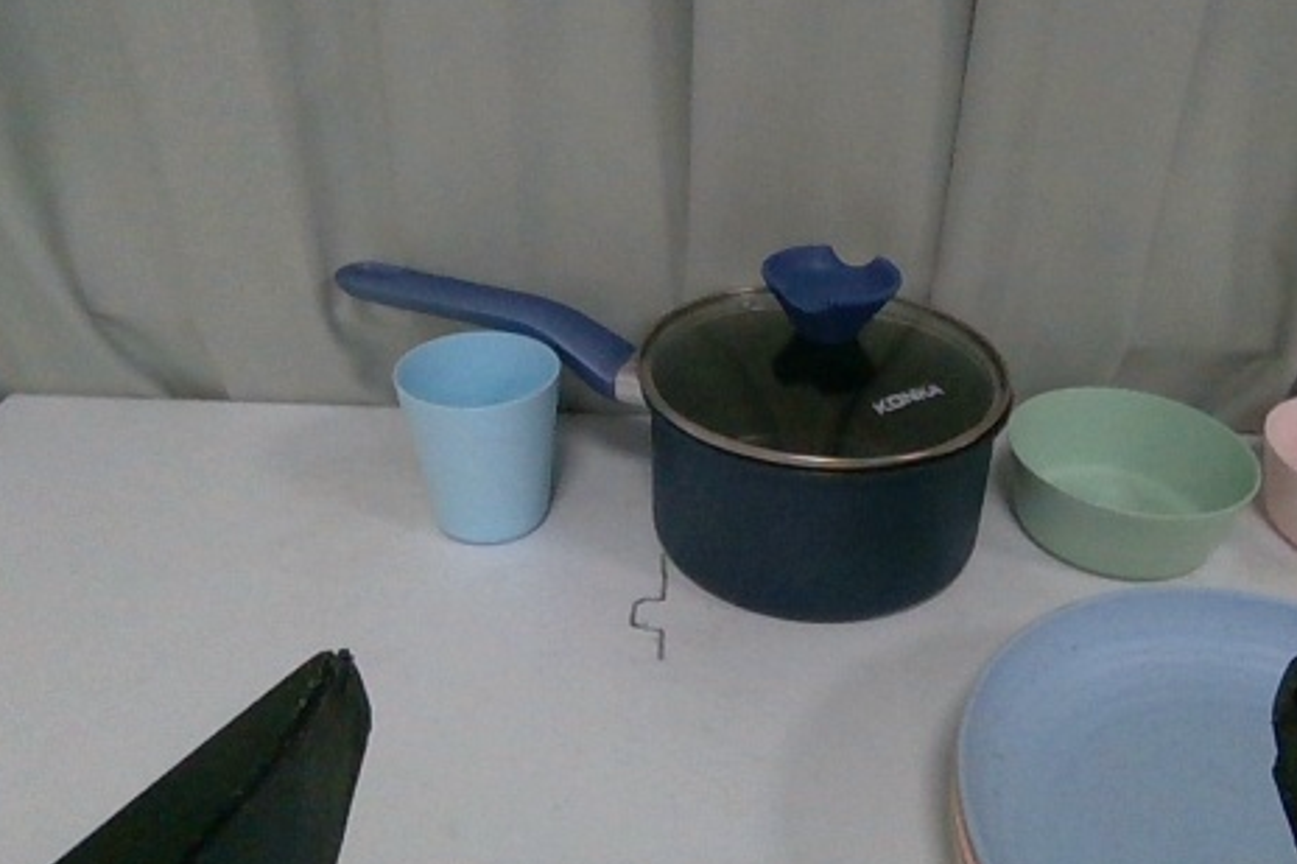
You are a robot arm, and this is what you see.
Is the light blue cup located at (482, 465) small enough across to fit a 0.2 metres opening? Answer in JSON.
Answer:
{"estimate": true}
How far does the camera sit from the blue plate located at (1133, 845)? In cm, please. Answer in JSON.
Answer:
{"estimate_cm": 38.3}
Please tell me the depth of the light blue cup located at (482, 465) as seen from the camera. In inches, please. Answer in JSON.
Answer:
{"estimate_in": 20.0}
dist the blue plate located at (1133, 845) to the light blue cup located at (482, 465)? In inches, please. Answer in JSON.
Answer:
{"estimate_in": 12.0}
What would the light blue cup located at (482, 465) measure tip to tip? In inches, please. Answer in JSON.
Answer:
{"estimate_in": 4.0}
